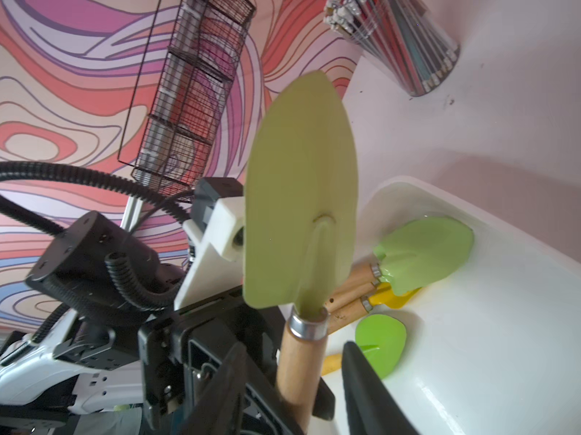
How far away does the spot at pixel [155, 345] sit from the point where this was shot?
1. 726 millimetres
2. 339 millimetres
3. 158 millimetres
3
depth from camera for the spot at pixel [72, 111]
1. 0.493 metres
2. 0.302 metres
1
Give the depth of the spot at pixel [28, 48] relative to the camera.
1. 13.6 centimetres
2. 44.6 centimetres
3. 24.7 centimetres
2
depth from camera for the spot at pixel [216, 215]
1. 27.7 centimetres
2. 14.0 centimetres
2
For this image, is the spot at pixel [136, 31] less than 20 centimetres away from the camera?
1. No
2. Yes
1
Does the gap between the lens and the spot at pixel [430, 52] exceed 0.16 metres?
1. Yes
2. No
1
